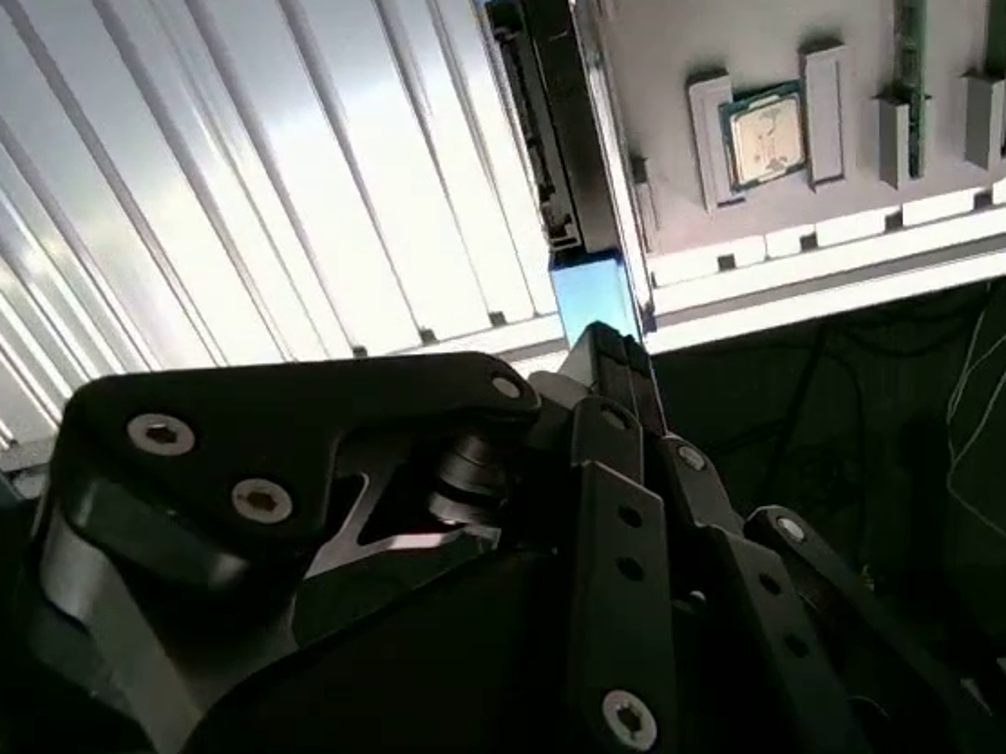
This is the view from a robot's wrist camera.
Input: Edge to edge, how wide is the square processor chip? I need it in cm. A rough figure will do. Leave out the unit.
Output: 3
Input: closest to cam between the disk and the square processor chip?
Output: disk
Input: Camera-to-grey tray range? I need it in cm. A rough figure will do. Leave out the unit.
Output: 29
